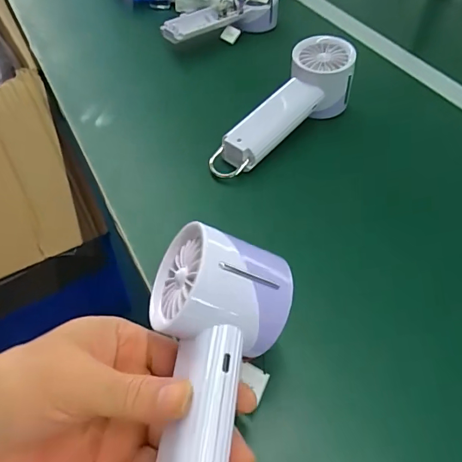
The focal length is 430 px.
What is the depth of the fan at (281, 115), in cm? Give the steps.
Endpoints: (340, 37), (227, 179)
Physical size ≈ 18.3 cm
Size in the image = sqrt((340 - 227)^2 + (179 - 37)^2) = 181 px
Distance from the camera = focal length * physical size / size in the image = 430 * 18.3 / 181 = 43.5 cm
